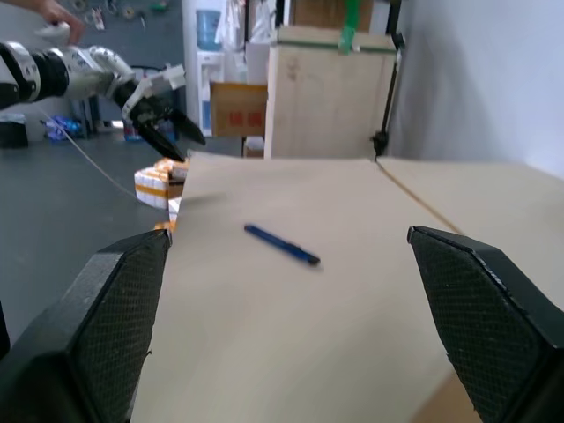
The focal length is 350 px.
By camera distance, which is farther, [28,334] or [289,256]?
[289,256]

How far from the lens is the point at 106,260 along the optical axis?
0.239 feet

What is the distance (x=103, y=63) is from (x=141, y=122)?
0.285 feet

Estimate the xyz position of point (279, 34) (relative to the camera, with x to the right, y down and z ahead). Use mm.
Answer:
(9, -518, 1019)

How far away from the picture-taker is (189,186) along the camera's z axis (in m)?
0.602

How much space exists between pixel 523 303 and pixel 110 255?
8.2cm

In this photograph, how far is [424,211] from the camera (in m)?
0.552

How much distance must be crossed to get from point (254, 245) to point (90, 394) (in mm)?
376

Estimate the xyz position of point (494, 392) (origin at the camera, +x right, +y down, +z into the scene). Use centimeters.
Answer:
(4.2, 3.5, 6.6)

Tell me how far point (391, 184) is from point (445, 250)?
1.968 ft

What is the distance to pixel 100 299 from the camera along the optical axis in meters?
0.063

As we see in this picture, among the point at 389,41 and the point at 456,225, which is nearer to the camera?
the point at 456,225

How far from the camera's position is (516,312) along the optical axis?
0.061 m

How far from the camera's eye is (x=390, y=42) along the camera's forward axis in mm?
1101

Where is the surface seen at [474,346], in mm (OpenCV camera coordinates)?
(42, 29, 72)

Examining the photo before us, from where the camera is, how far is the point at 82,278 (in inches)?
2.67

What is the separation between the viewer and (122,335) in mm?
70

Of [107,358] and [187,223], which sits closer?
[107,358]

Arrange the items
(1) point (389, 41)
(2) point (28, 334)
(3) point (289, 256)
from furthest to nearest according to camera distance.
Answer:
(1) point (389, 41) → (3) point (289, 256) → (2) point (28, 334)

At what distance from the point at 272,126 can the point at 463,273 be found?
3.639 ft

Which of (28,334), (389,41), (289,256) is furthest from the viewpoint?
(389,41)

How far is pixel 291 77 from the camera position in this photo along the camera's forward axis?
108.5 cm

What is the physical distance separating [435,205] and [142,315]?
591 mm
